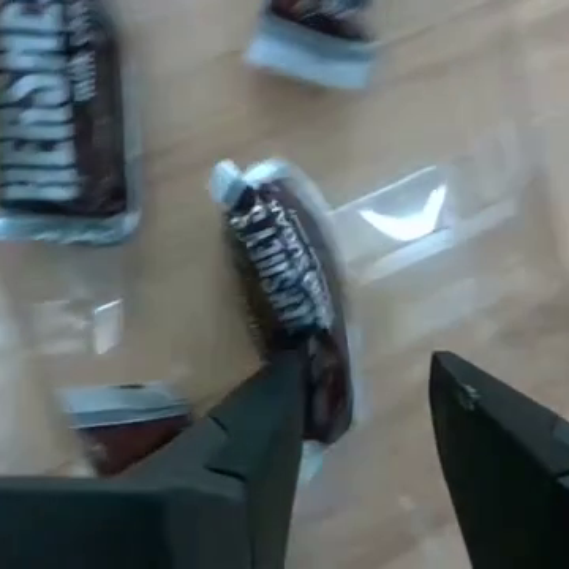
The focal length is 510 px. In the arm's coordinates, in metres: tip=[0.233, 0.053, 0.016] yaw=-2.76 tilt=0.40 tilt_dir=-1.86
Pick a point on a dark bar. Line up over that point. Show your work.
Dark bar: pixel (288, 288)
Going straight down, the gripper lands at: (362, 371)
Offset right in the image ≈ -0.017 m
Offset up in the image ≈ 0.019 m
Image right, in the arm's axes = (cos(yaw), sin(yaw)) = (cos(-2.76), sin(-2.76)) = (-0.928, -0.372)
Image up, in the arm's axes = (-sin(yaw), cos(yaw)) = (0.372, -0.928)
Move = offset right × image right + offset up × image up = -0.017 × (-0.928, -0.372) + 0.019 × (0.372, -0.928) = (0.023, -0.011) m
Goal = tip + move = (0.233, 0.053) + (0.023, -0.011) = (0.256, 0.042) m
Distance to move = √(0.023² + (-0.011)²) = 0.025 m
Already lined up (within 0.02 m)? 0.025 ≥ 0.02, so no
